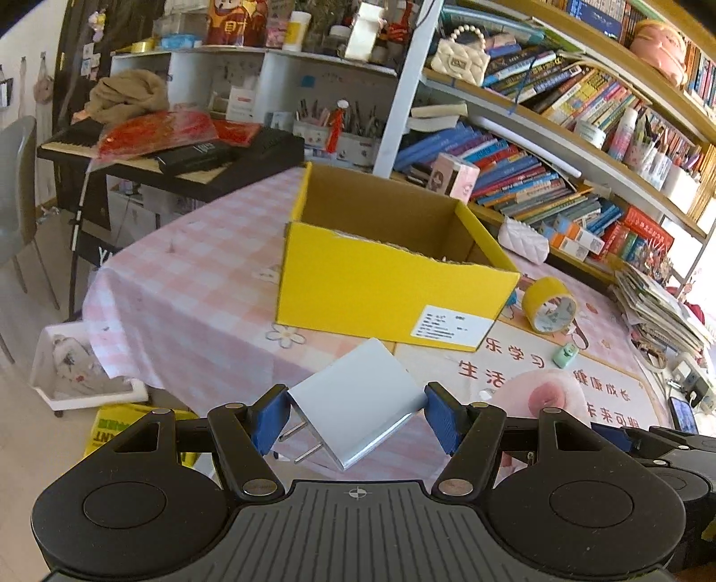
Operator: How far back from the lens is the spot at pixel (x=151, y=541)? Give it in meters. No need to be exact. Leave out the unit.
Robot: 0.04
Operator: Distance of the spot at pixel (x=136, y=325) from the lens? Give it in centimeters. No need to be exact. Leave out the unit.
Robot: 37
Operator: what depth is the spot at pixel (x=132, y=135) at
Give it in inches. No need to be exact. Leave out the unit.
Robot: 25
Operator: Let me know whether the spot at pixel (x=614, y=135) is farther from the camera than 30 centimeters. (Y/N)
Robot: Y
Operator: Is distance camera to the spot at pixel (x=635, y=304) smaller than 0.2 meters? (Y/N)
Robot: N
